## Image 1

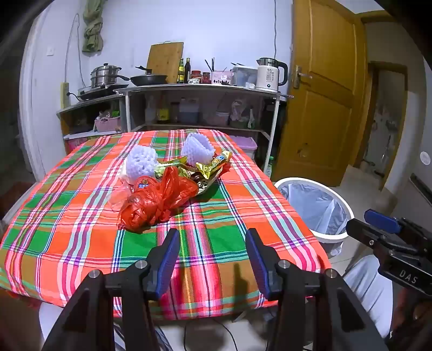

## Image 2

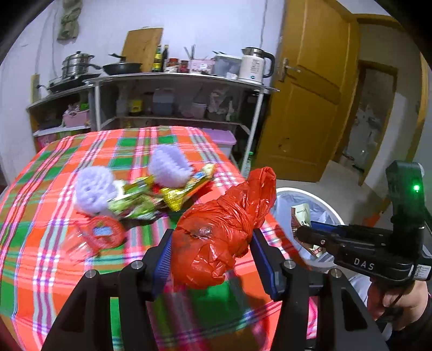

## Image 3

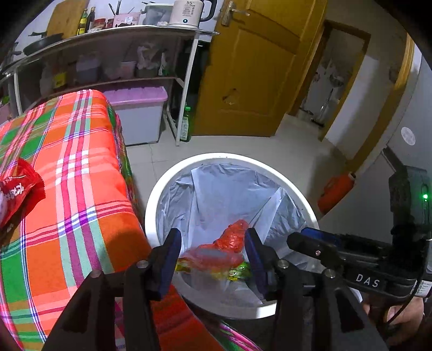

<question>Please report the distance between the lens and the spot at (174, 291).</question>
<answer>100 mm.</answer>
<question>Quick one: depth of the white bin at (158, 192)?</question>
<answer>191 mm.</answer>
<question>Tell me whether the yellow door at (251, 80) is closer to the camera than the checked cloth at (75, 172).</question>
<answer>No.</answer>
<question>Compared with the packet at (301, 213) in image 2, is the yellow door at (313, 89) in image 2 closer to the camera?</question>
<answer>No.</answer>
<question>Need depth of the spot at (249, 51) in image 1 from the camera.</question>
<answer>1037 mm.</answer>
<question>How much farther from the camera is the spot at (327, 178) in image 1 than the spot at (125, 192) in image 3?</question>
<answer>1188 mm.</answer>
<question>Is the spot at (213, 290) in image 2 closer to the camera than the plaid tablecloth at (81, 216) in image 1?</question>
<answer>Yes.</answer>
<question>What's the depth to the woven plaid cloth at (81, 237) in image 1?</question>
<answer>163 mm.</answer>
